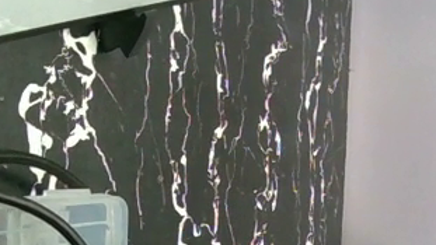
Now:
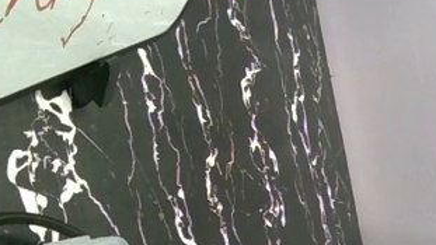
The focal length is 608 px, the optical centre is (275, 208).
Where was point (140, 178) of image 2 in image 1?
[148, 137]
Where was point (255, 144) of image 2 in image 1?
[264, 124]
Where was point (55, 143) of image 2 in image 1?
[72, 84]
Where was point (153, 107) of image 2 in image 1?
[176, 66]
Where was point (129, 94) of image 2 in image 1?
[156, 49]
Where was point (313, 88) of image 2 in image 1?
[330, 79]
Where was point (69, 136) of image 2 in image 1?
[87, 80]
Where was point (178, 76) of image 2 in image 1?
[207, 40]
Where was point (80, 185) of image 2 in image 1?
[88, 132]
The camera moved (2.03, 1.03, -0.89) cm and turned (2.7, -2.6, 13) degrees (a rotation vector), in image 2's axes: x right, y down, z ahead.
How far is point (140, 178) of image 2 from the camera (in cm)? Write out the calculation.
In image 1: (148, 137)
Lens distortion: small
Corrected for the turn = (148, 137) rotated by (-2.7, 2.6, -13) degrees = (167, 193)
Shift in x = 167 - 140 = 27 px
Pixels from centre = 167 - 275 = -108 px
Depth = (focal length · move right - pixels from centre · move ahead) / shift = (608 · 2.03 - (-108) · (-0.89)) / 27 = (1234.24 - 96.12) / 27 = 1138.12 / 27 = 42.2 cm
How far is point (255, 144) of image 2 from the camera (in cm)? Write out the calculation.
In image 1: (264, 124)
Lens distortion: small
Corrected for the turn = (264, 124) rotated by (-2.7, 2.6, -13) degrees = (276, 154)
Shift in x = 276 - 255 = 21 px
Pixels from centre = 276 - 275 = 1 px
Depth = (focal length · move right - pixels from centre · move ahead) / shift = (608 · 2.03 - 1 · (-0.89)) / 21 = (1234.24 - (-0.89)) / 21 = 1235.13 / 21 = 58.8 cm
